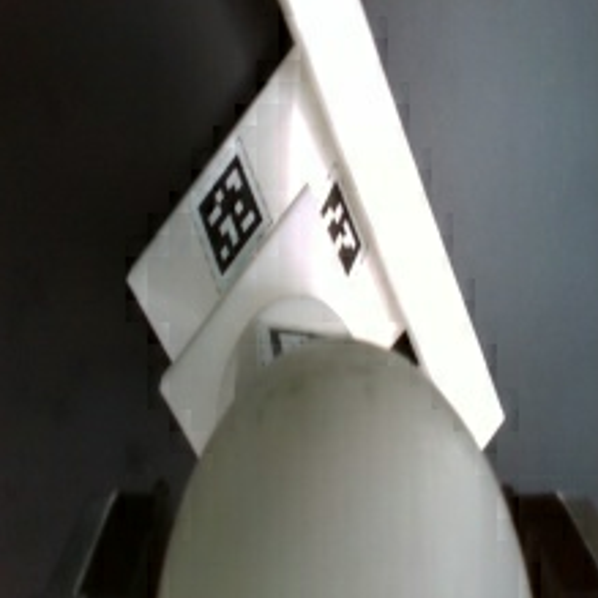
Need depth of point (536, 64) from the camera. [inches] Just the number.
7.5
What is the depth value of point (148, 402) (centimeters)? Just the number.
19.6
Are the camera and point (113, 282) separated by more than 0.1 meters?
yes
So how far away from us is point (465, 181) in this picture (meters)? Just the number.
0.197
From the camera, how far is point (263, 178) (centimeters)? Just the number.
16.5
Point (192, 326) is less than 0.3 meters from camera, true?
yes
